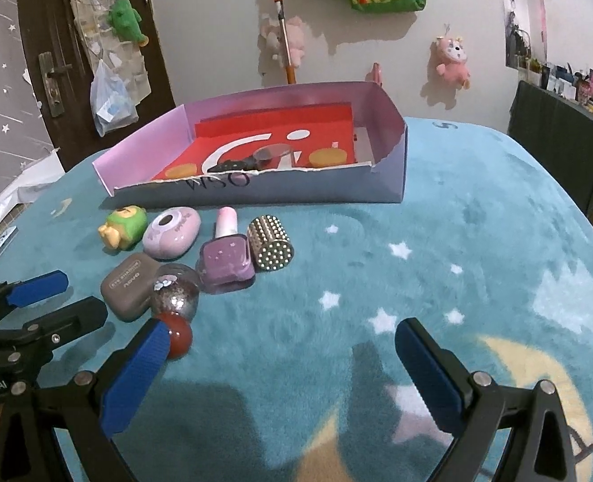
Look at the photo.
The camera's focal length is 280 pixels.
**Do you think point (405, 92) or point (333, 181) is closer to the camera?**
Point (333, 181)

**Is a pink oval case visible?**
Yes

**Which is the far one, point (451, 318) or the studded gold cylinder?**
The studded gold cylinder

**Pick the farther one: point (54, 256) or point (469, 149).**
Point (469, 149)

